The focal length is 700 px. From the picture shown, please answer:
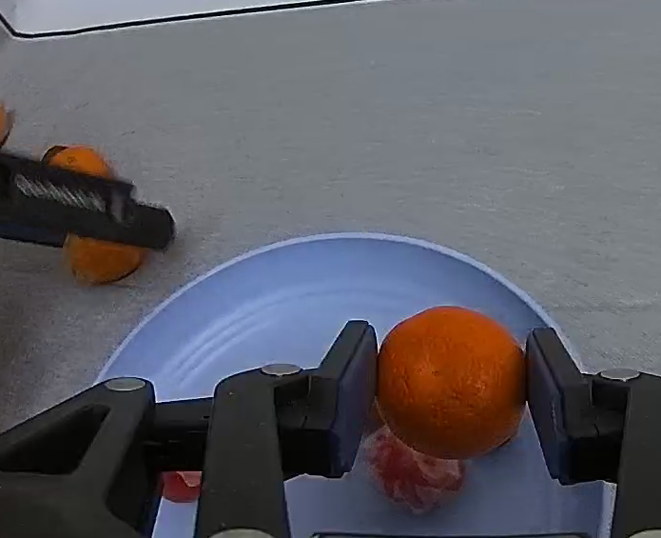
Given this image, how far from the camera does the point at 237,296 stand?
0.296 m

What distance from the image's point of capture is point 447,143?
32.9 cm

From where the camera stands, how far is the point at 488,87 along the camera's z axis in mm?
340

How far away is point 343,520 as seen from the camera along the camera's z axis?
24.1cm

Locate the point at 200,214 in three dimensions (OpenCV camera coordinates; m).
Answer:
(-0.065, -0.026, 0.354)

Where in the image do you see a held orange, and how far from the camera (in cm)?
(450,384), 13.4 cm

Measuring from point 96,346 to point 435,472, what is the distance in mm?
178

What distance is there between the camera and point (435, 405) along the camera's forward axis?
0.439 ft

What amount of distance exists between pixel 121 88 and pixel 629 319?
1.113ft

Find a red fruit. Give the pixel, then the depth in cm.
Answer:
(412, 475), 22.3 cm

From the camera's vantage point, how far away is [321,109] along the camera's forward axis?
14.52 inches

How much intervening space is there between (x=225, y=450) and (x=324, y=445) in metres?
0.022

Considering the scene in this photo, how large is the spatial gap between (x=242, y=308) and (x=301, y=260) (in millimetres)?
33

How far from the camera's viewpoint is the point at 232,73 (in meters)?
0.411

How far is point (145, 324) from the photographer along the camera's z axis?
28.8 centimetres

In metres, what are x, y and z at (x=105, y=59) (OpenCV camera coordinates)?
(-0.161, -0.139, 0.466)

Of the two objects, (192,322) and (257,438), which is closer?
(257,438)

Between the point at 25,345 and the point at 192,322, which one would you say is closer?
the point at 192,322

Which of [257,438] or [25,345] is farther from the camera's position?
[25,345]
